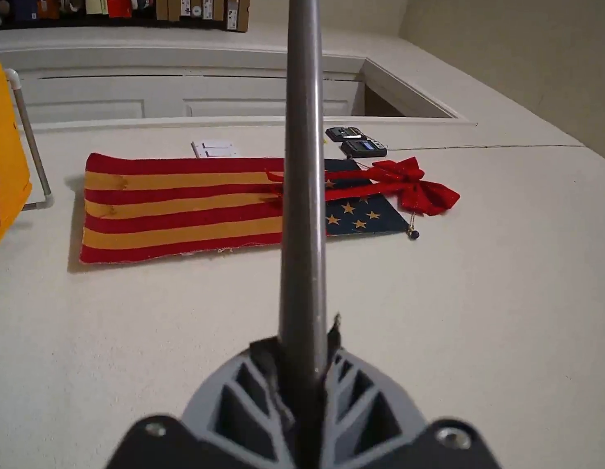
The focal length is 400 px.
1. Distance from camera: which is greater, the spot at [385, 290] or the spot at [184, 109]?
The spot at [184, 109] sits farther back.
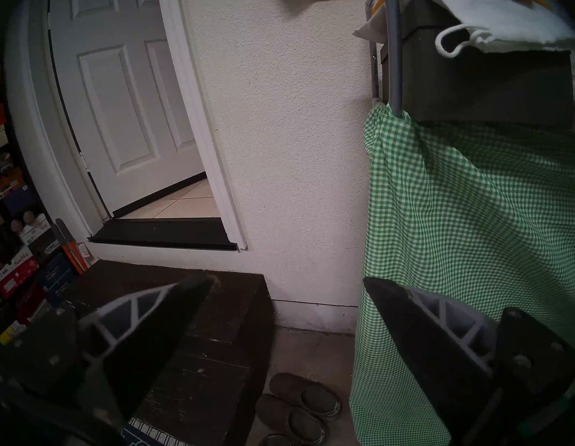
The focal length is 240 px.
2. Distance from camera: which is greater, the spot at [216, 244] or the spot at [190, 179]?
The spot at [190, 179] sits farther back.
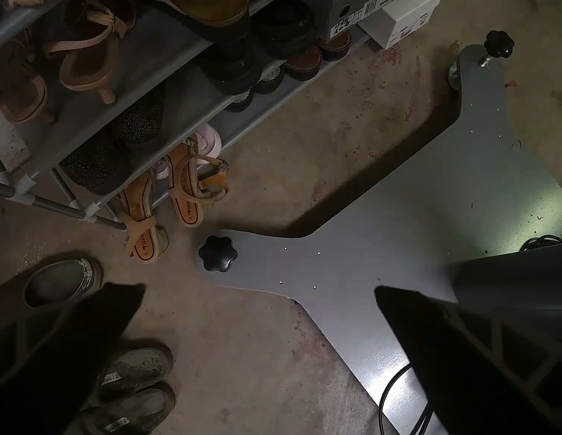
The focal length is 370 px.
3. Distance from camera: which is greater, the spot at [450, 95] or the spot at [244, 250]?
The spot at [450, 95] sits farther back.
